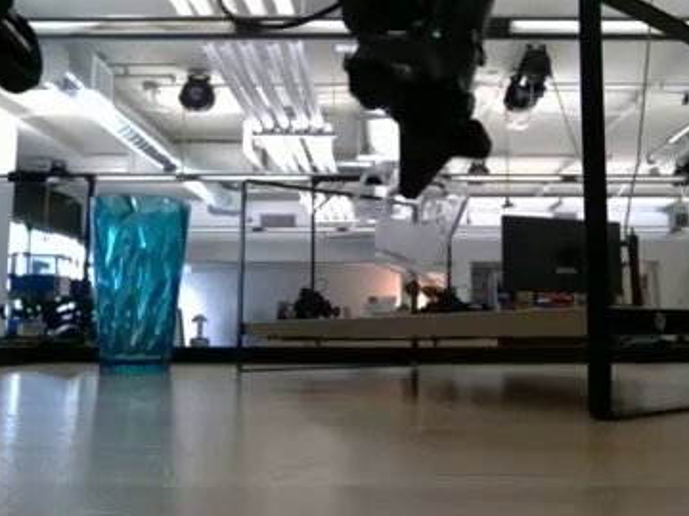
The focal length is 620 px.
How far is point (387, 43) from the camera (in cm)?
45.9
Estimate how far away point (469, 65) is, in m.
0.528
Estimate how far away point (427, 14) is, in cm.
53.5
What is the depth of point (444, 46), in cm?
51.8
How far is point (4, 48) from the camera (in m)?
0.423
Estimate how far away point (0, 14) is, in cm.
40.6
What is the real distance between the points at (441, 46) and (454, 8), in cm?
3.6
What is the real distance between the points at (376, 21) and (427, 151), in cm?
14.9
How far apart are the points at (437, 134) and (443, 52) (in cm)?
7.1
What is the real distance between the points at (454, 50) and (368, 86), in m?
0.084
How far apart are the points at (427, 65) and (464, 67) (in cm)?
8.3
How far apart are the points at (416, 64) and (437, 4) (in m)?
0.114
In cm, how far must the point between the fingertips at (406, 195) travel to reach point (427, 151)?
4.1
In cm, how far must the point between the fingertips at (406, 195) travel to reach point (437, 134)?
5.8
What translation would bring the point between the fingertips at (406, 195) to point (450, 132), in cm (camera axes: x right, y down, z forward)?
3.8, -5.5, 0.6
